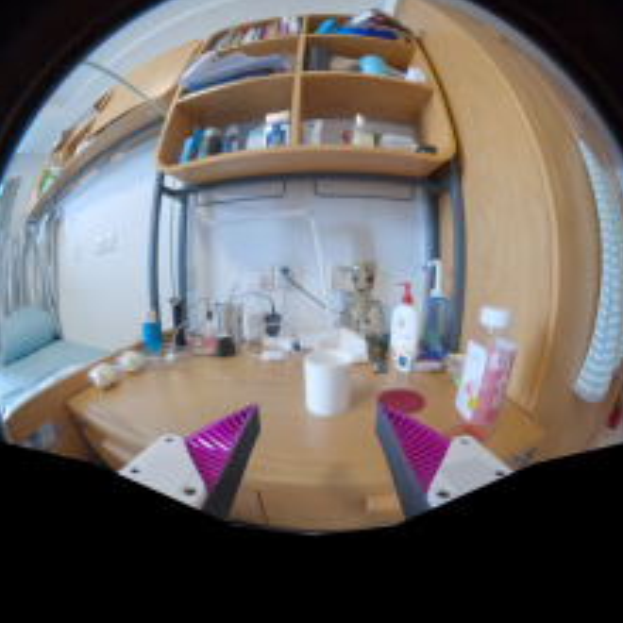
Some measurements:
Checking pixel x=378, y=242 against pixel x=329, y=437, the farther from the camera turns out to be pixel x=378, y=242.
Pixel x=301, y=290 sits 30.8 in from the camera.
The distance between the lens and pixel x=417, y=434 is 4.2 in.
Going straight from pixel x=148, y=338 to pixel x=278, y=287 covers 17.0 in.
